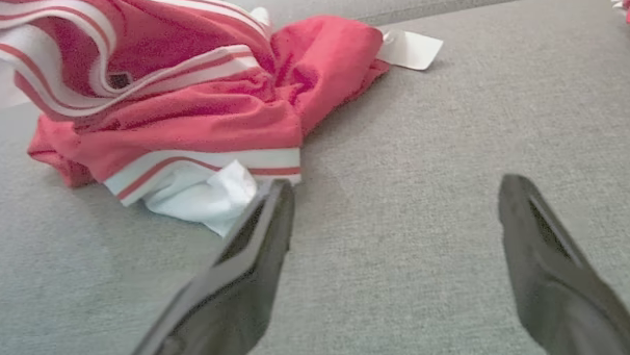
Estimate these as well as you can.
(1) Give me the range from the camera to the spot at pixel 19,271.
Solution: Roughly 10.8 inches.
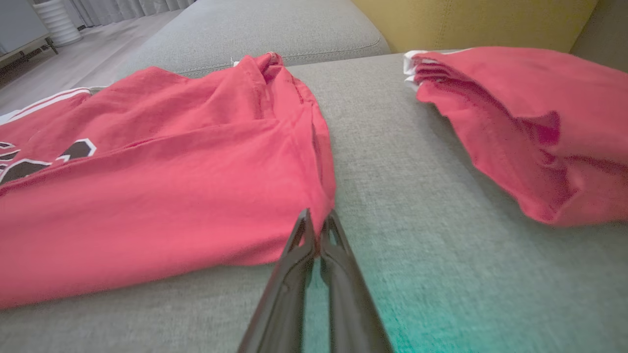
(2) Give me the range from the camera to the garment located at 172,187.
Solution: Roughly 4.9 inches.
